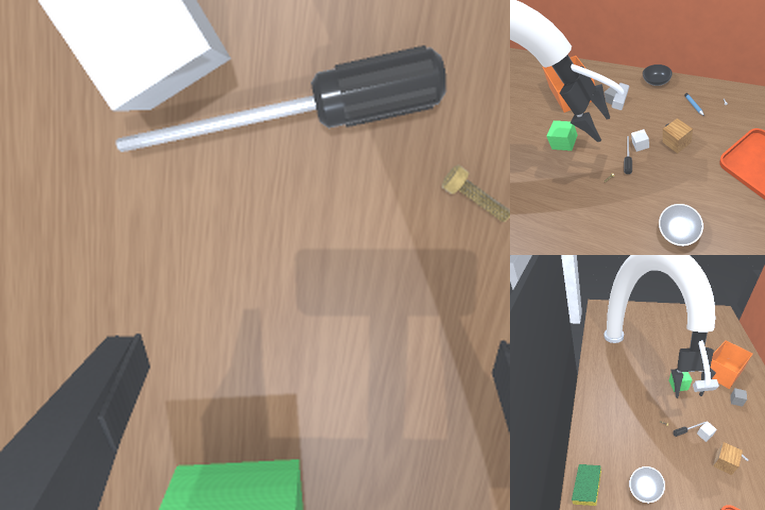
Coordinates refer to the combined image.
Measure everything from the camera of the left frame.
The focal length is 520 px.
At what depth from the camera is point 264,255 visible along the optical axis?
0.233 m

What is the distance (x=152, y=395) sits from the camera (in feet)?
0.850

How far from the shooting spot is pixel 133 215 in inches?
9.29

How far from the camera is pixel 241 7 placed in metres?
0.207

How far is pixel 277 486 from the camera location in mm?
241

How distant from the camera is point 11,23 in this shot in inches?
8.71

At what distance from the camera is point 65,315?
25.3 cm

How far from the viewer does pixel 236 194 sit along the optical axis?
22.7 cm
